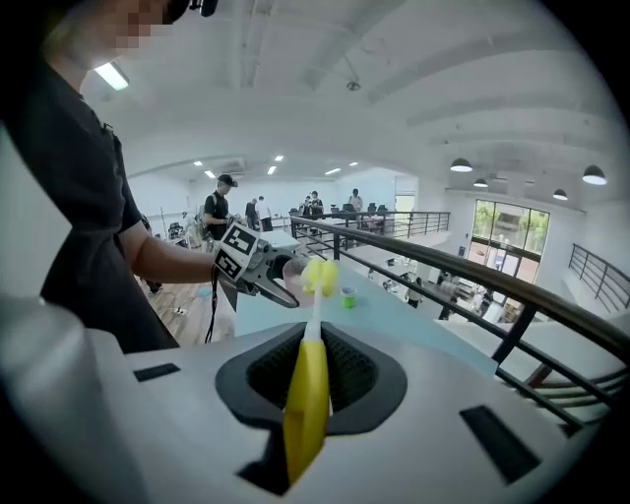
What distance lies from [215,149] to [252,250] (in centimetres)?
283.6

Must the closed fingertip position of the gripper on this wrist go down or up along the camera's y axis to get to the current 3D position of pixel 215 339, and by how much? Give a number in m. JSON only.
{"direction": "down", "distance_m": 0.935}

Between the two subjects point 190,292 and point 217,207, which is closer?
point 217,207

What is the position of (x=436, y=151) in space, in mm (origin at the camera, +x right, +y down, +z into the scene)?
(4612, -3735, 3935)

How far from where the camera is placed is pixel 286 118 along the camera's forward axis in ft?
7.348

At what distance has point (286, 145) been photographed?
2427 millimetres

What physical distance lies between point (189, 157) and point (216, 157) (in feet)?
1.507

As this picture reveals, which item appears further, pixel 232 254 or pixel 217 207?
pixel 217 207

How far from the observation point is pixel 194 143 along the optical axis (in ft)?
5.723

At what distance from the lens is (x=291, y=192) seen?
6.892 m

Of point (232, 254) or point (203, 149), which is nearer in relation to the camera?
point (232, 254)

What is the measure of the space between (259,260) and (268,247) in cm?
3.9

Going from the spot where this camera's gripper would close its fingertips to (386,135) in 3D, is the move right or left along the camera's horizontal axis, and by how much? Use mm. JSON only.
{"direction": "right", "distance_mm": 1951}

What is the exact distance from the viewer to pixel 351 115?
8.648 feet

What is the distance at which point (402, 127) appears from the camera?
124.25 inches

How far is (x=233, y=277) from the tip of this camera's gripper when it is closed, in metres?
0.211

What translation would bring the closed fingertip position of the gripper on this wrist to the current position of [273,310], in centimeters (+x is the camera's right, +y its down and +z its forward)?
(-19.0, 24.3, 59.0)

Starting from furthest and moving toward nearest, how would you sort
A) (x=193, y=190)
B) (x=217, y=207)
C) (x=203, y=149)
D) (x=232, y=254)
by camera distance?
(x=193, y=190) > (x=203, y=149) > (x=217, y=207) > (x=232, y=254)

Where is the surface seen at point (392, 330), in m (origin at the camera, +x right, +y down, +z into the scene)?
(0.332, 0.331, 0.534)

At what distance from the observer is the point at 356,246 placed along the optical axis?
403.0 centimetres

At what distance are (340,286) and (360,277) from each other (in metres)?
0.197

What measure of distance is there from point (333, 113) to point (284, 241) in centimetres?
297.5

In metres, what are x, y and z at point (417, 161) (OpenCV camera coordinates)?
(3.396, -2.889, 3.780)

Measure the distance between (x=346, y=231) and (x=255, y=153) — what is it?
89.81 inches

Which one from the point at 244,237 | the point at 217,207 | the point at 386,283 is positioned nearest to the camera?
the point at 244,237

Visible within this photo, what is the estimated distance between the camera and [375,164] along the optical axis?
3.443m

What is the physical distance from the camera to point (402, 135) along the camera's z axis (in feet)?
10.676
